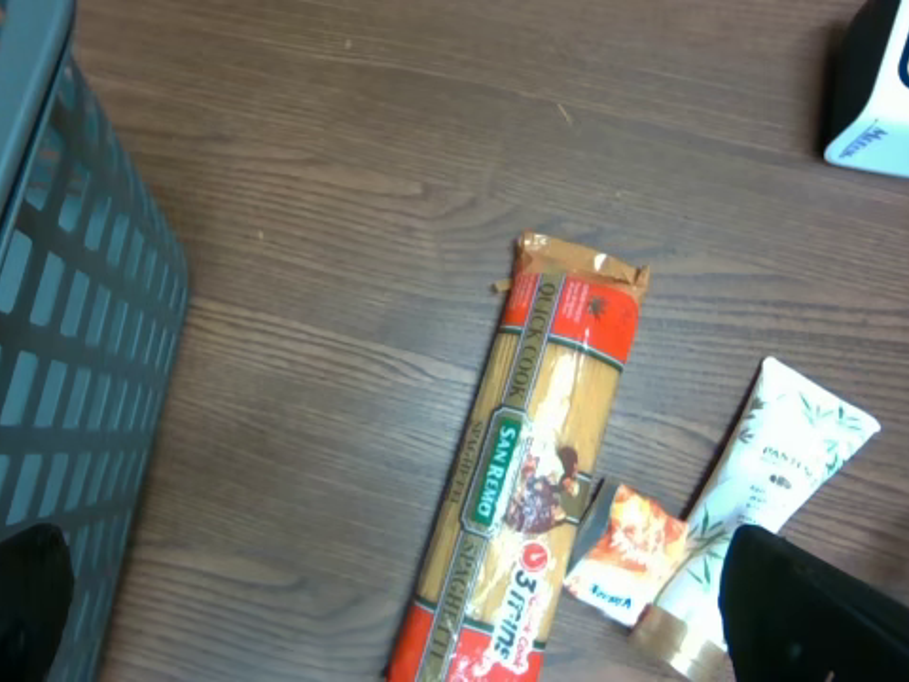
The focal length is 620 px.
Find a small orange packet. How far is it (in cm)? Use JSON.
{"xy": [631, 548], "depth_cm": 37.1}
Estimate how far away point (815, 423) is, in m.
0.391
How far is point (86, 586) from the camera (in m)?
0.089
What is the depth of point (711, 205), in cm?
44.3
